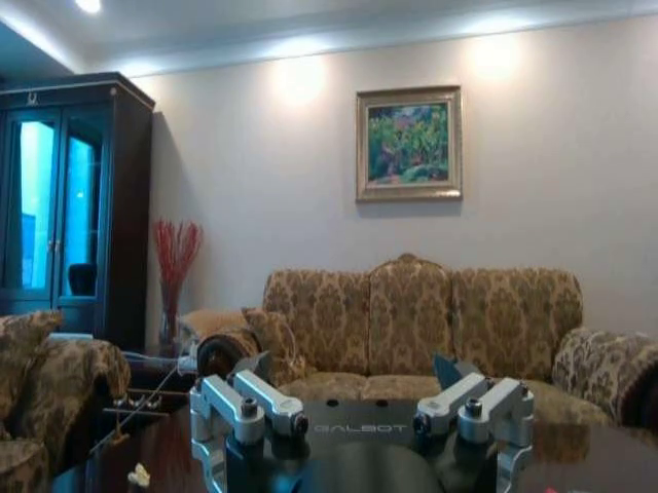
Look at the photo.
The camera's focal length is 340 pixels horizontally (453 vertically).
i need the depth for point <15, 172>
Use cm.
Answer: 263.4 centimetres
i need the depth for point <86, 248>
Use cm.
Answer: 247.6 centimetres
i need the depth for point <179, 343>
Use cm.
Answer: 223.3 centimetres
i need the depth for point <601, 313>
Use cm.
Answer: 219.5 centimetres
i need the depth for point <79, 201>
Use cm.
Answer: 252.0 centimetres
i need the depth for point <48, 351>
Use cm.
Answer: 127.7 centimetres
